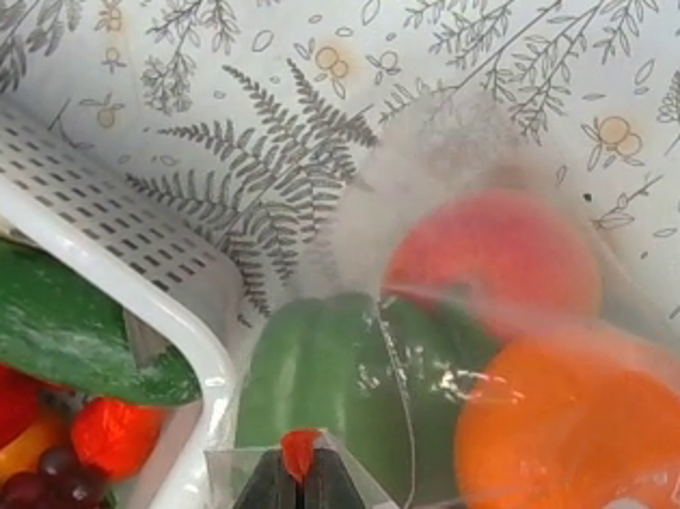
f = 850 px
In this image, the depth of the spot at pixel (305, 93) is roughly 34.4 centimeters.
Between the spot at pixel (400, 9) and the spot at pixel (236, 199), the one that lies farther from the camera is the spot at pixel (236, 199).
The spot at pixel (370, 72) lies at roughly 33.3 centimeters from the camera.
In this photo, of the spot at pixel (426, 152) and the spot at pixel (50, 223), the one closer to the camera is the spot at pixel (50, 223).
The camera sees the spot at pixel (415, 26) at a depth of 32.1 centimeters.
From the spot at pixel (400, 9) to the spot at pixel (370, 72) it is 2.5 centimeters.
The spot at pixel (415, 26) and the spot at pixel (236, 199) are 10.6 centimeters apart.
